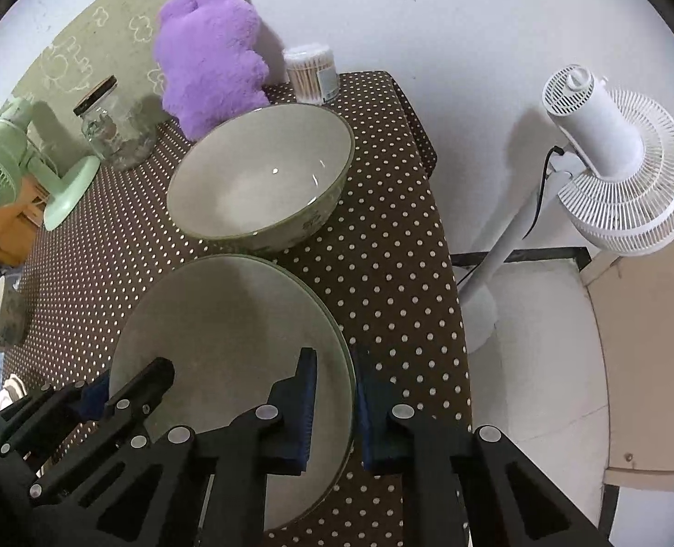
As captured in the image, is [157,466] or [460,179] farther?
[460,179]

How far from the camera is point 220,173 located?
0.621ft

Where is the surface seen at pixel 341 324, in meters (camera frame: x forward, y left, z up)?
(0.178, -0.003, -0.032)

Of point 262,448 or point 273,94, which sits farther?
point 273,94

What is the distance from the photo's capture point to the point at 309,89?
0.27 m

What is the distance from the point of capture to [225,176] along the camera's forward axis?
19.2cm

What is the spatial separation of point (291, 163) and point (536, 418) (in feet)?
3.28

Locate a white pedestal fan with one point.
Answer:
(610, 154)

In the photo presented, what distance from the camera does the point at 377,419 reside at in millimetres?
75

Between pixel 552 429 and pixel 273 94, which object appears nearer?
pixel 273 94

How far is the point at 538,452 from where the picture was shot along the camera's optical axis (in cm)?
61.5

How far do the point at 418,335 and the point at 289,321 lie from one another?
0.279 feet

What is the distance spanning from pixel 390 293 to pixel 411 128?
339 millimetres

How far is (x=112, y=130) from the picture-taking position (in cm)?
24.0

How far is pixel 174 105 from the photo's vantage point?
0.25m

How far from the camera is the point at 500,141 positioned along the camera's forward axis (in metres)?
0.44

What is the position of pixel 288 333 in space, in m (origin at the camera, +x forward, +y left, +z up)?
(0.129, 0.023, -0.028)

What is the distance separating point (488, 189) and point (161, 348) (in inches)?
26.36
